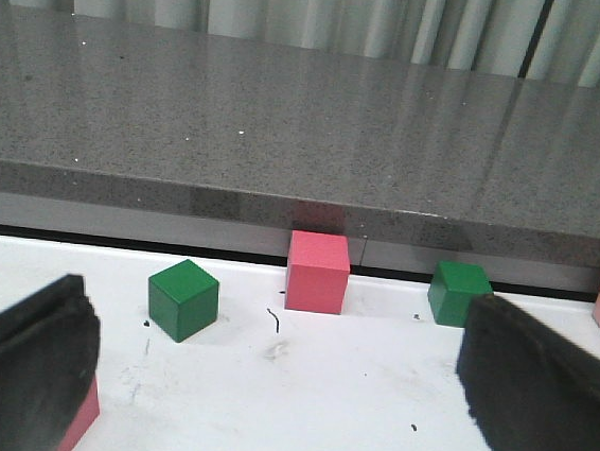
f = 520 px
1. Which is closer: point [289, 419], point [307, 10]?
point [289, 419]
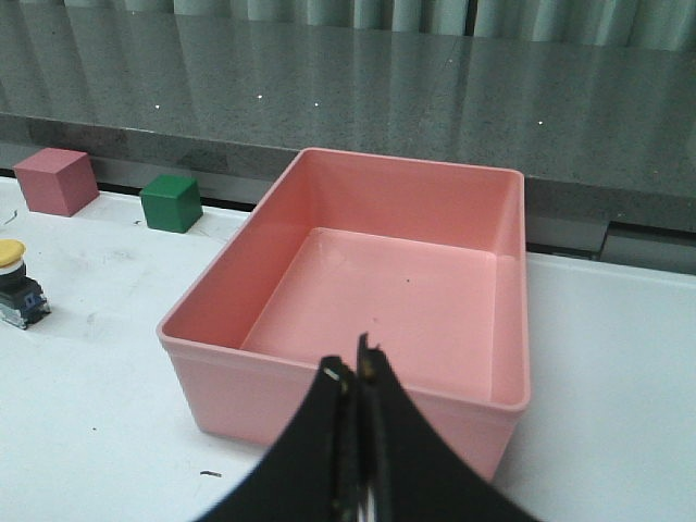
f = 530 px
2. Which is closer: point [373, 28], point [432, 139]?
point [432, 139]
